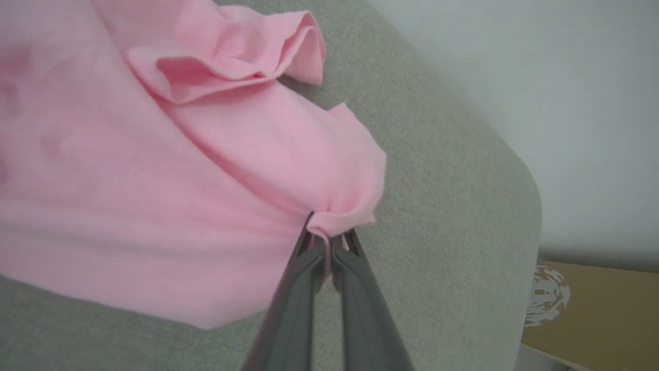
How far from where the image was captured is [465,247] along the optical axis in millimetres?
270

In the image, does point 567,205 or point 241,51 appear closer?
point 241,51

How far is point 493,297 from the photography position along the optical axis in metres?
0.286

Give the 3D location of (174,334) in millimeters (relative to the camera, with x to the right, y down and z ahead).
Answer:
(-86, 85, 141)

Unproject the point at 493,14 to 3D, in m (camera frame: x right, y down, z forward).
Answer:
(0.211, -0.216, 0.313)

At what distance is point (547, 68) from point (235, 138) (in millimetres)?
427

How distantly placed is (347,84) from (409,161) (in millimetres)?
93

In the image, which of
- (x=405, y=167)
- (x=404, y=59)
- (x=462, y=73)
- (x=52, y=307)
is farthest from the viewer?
(x=462, y=73)

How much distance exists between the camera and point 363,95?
233mm

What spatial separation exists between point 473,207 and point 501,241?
68 millimetres

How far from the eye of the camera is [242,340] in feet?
0.500

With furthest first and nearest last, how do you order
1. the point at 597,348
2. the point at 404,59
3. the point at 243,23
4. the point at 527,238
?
the point at 597,348, the point at 527,238, the point at 404,59, the point at 243,23

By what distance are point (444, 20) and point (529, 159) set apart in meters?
0.333

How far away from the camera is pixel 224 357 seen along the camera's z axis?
15.1cm

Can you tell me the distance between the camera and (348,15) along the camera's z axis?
0.249m

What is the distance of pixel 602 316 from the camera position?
51.7 centimetres

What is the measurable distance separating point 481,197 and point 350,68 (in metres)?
0.213

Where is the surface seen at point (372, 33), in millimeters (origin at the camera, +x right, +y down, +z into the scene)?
(46, -157, 261)

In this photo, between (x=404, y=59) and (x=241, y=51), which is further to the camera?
(x=404, y=59)

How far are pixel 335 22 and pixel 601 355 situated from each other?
78.0cm

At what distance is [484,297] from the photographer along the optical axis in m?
0.276

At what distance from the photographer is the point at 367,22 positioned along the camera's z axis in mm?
261
